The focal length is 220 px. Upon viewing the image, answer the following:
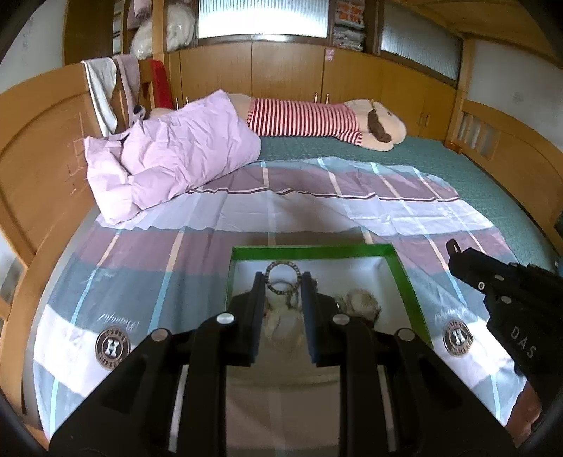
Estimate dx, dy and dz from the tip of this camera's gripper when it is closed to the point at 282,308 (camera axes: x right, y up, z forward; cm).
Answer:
(0.2, -8.9, 16.4)

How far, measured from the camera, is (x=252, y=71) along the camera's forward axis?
910 mm

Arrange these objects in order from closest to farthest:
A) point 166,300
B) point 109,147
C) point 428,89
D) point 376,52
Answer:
1. point 166,300
2. point 109,147
3. point 376,52
4. point 428,89

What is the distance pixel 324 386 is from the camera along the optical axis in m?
0.231

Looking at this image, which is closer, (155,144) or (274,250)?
(274,250)

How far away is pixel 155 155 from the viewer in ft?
1.631

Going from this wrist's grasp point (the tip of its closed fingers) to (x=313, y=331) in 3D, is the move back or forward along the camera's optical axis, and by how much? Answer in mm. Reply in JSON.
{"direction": "back", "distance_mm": 55}

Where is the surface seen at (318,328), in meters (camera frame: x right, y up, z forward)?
(0.014, -0.041, 0.076)

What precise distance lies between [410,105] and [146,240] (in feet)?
5.036

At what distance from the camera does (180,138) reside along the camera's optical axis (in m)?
0.533

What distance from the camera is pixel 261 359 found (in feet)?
0.859

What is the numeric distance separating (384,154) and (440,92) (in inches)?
35.43

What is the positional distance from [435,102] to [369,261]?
1.446 meters

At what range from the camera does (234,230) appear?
1.507 ft

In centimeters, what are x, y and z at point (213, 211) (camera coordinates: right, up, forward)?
(-16.4, 2.9, 50.5)

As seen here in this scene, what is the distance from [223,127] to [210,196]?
22.7 cm

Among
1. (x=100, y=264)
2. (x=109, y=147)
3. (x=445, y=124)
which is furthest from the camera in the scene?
(x=445, y=124)

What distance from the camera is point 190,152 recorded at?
1.739ft

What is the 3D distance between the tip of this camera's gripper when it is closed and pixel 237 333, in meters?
0.060

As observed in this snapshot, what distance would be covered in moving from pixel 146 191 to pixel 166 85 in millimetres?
758

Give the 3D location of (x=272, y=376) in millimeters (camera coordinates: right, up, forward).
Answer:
(-13, -211, 243)

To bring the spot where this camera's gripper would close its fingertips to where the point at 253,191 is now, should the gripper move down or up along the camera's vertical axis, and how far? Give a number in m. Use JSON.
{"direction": "up", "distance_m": 0.119}

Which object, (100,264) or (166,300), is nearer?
(166,300)

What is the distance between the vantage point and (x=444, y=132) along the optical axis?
118.3cm

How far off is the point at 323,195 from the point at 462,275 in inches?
18.96

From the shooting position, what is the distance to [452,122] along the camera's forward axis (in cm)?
110.2

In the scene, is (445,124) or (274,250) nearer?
(274,250)
